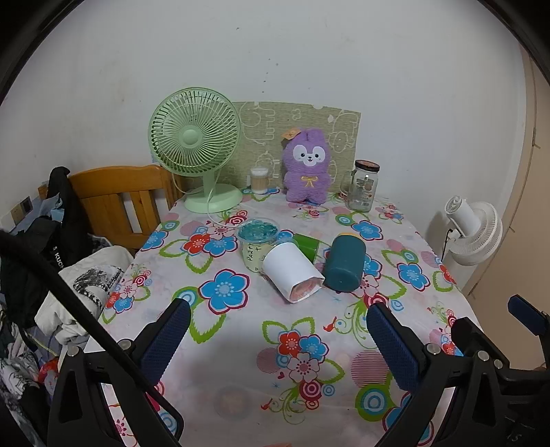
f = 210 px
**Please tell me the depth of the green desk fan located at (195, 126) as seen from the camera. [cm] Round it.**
37 cm

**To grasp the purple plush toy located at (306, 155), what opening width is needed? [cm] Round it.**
12 cm

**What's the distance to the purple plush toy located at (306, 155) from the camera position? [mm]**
551 mm

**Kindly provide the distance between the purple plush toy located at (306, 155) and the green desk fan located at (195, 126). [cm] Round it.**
31 cm

